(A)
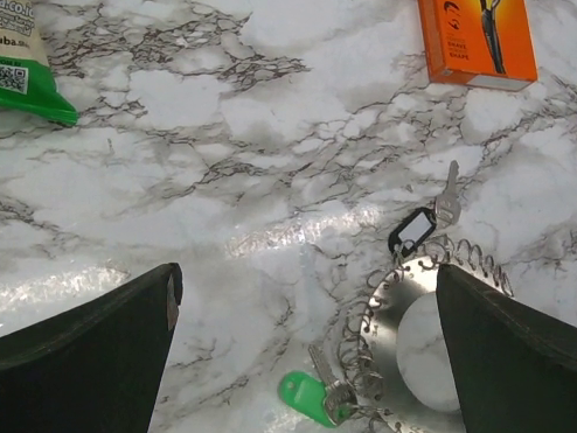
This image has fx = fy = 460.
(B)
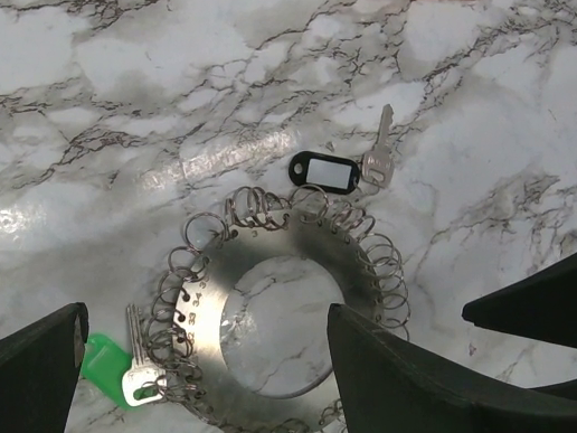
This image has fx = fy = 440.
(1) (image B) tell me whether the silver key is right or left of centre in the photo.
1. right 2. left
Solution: 2.
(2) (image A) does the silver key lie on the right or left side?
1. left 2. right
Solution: 2.
